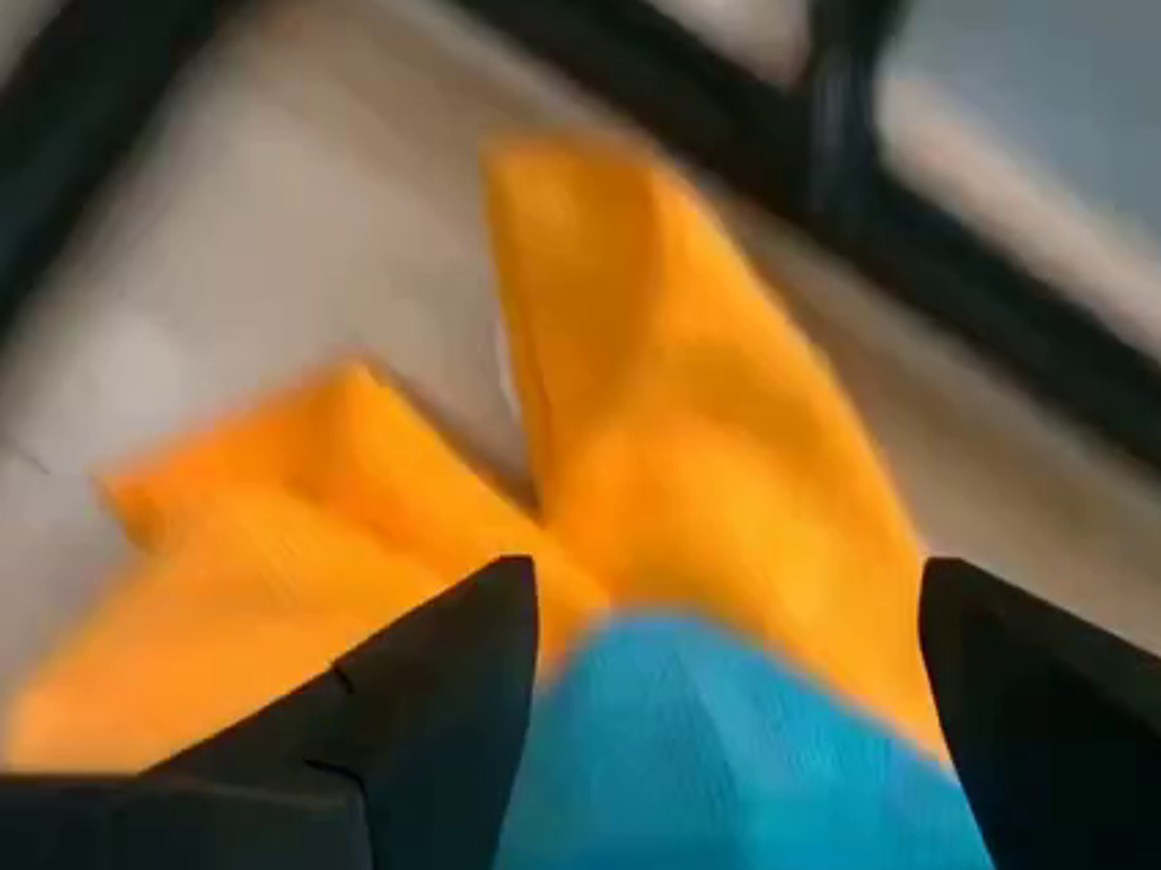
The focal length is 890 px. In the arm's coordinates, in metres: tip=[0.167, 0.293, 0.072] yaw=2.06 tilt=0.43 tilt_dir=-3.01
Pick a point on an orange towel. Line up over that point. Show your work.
Orange towel: pixel (314, 511)
Going straight down, the gripper lands at: (664, 565)
Offset right in the image ≈ -0.067 m
Offset up in the image ≈ 0.011 m
Image right, in the arm's axes = (cos(yaw), sin(yaw)) = (cos(2.06), sin(2.06)) = (-0.470, 0.883)
Image up, in the arm's axes = (-sin(yaw), cos(yaw)) = (-0.883, -0.470)
Move = offset right × image right + offset up × image up = -0.067 × (-0.470, 0.883) + 0.011 × (-0.883, -0.470) = (0.022, -0.064) m
New position = tip + move = (0.167, 0.293) + (0.022, -0.064) = (0.189, 0.229) m
Distance to move = √(0.022² + (-0.064)²) = 0.068 m
Lined up to begin with (within 0.02 m)? 0.068 ≥ 0.02, so no
